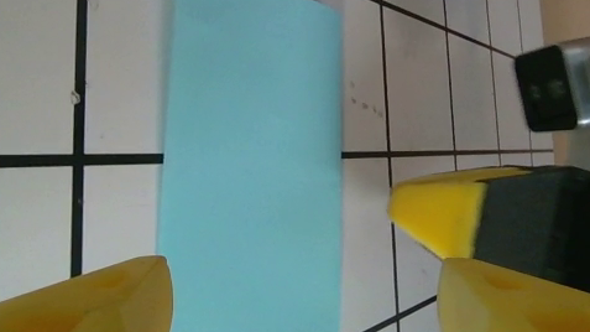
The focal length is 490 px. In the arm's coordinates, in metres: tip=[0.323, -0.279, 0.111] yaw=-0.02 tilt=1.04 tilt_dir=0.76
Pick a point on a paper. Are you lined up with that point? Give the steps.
Paper: at (250, 212)
Going straight down, the gripper lands at: (62, 247)
Gap right in the image ≈ 0.082 m
Gap up in the image ≈ 0.010 m
Image right, in the arm's axes = (cos(yaw), sin(yaw)) = (cos(-0.02), sin(-0.02)) = (1.000, -0.020)
Image up, in the arm's axes = (-sin(yaw), cos(yaw)) = (0.020, 1.000)
Move = gap right * image right + gap up * image up = 0.082 * (1.000, -0.020) + 0.010 * (0.020, 1.000) = (0.082, 0.008) m
Target = tip + move = (0.323, -0.279) + (0.082, 0.008) = (0.405, -0.271) m
Length of the move = sqrt(0.082^2 + 0.008^2) = 0.082 m
Lined up (within 0.02 m)? 0.082 >= 0.02, so no
